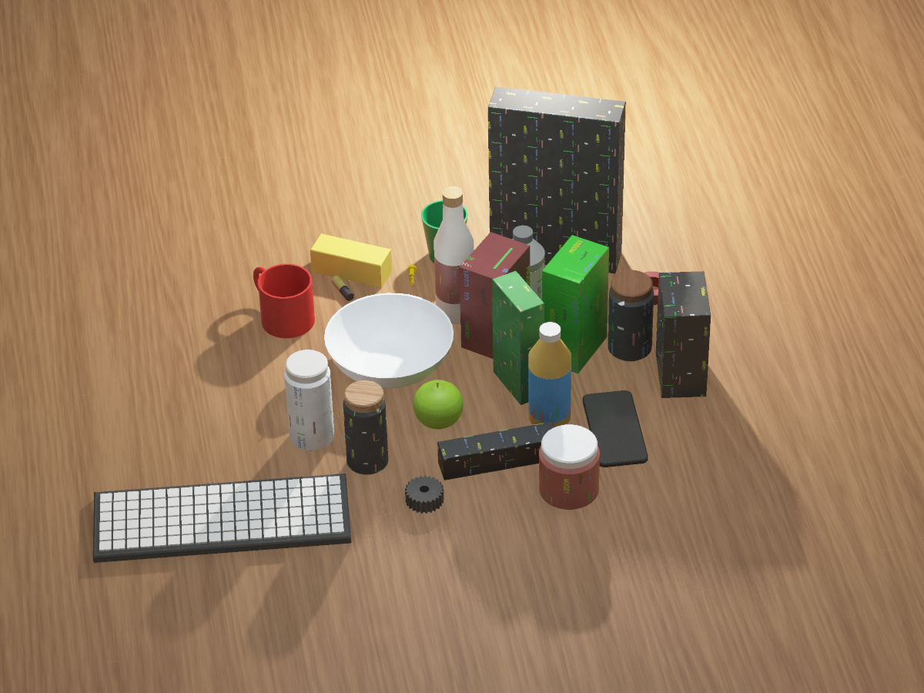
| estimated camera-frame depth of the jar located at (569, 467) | 373 centimeters |
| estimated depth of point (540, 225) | 414 centimeters |
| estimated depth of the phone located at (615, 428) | 389 centimeters |
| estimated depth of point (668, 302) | 387 centimeters |
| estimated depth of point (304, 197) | 433 centimeters |
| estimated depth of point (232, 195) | 433 centimeters |
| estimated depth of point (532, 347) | 386 centimeters |
